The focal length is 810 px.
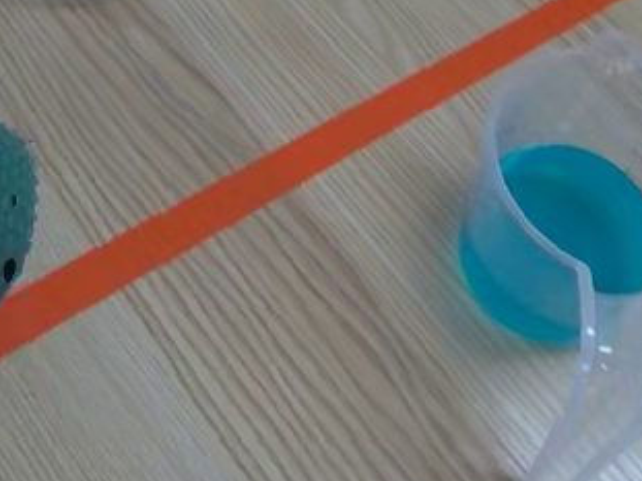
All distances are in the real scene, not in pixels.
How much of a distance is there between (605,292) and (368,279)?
9.4 centimetres

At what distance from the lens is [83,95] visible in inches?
13.87

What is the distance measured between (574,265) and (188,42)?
213 mm

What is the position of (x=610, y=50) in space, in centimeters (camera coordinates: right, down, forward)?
(10.4, -6.8, 27.6)

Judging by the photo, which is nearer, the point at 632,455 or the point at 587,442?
the point at 587,442

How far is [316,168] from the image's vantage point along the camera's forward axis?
0.345m

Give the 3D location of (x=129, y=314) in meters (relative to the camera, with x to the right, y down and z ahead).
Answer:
(-0.069, 0.026, 0.312)

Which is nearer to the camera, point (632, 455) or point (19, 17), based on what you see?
point (632, 455)

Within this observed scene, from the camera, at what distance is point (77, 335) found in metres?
0.308

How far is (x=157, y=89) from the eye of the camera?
1.170 feet

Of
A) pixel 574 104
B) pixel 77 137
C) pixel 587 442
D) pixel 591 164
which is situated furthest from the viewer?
pixel 77 137

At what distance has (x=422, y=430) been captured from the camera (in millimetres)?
301

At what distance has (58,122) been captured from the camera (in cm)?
34.5

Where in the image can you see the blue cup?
(570, 246)

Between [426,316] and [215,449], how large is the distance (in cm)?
9.0

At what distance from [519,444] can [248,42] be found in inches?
8.28

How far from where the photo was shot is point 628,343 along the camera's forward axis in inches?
9.12

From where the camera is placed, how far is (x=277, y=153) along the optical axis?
0.347 m
